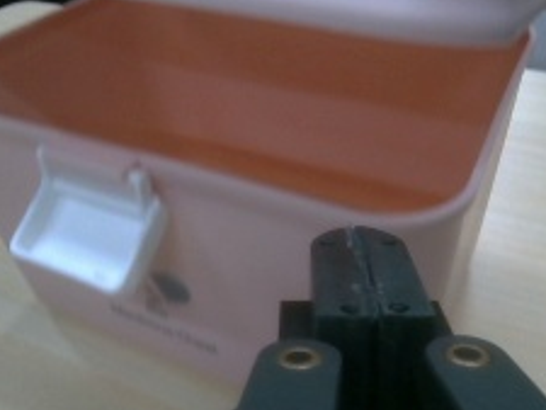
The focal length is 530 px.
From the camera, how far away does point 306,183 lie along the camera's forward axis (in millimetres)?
340

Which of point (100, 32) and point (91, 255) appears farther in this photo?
point (100, 32)

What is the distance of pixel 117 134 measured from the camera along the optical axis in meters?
0.323

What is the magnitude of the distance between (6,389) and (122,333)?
0.186ft

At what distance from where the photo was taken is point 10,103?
26.0 centimetres

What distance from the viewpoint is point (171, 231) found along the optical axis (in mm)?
178

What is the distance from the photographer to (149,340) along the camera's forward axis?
0.253 m

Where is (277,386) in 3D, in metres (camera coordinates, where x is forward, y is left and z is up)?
(0.063, -0.001, -0.022)

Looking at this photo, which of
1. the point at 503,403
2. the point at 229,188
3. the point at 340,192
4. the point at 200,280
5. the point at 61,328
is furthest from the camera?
the point at 340,192

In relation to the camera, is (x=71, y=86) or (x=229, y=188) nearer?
(x=229, y=188)

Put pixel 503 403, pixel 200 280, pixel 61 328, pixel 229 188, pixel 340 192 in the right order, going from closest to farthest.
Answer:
pixel 503 403, pixel 229 188, pixel 200 280, pixel 61 328, pixel 340 192

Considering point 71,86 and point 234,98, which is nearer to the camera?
point 71,86

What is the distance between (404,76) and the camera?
27.3 centimetres

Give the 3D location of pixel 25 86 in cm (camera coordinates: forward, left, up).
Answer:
(26.5, 11.9, 5.7)

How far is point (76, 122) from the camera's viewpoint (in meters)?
0.294

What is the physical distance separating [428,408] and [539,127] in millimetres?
381

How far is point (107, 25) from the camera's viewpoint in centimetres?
29.8

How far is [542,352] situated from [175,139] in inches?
10.08

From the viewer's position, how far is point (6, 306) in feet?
0.948

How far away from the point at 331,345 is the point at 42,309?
249 mm

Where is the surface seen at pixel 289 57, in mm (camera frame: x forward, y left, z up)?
(301, -10, 83)

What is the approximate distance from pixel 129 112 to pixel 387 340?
0.924ft

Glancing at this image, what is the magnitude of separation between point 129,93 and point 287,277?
0.200m
